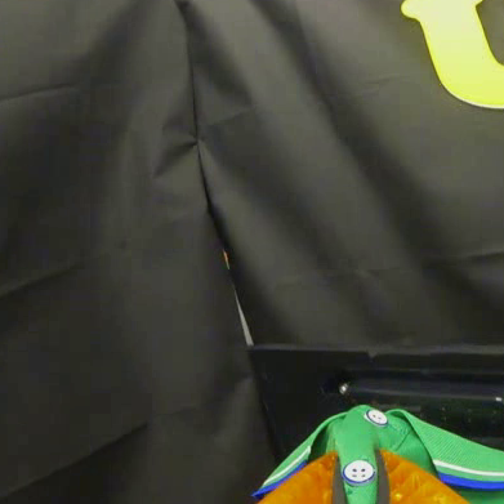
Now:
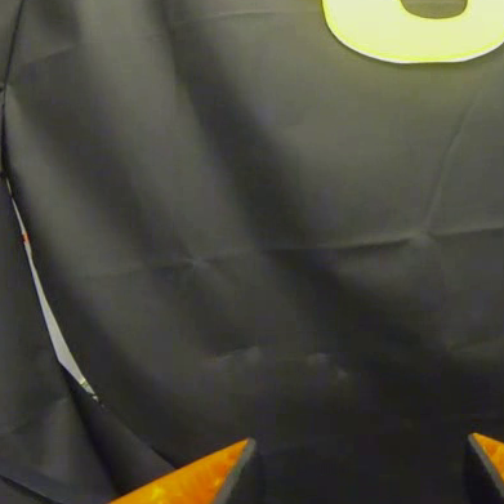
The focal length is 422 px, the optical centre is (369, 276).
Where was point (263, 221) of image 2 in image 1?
[414, 239]
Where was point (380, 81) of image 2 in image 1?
[489, 124]
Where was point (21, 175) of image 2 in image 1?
[220, 209]
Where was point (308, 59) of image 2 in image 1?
[432, 112]
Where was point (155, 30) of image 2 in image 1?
[309, 97]
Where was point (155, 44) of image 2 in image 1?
[312, 108]
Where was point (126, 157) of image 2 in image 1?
[305, 195]
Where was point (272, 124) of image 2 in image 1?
[413, 165]
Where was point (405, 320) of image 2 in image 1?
out of view
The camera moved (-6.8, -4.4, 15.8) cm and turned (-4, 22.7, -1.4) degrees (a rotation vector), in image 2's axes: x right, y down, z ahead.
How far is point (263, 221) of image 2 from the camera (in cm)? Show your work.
In image 1: (414, 239)
Lens distortion: too large to triangulate
Depth: about 55.1 cm
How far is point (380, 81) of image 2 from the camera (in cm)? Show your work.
In image 1: (489, 124)
Lens distortion: too large to triangulate
Depth: about 51.2 cm
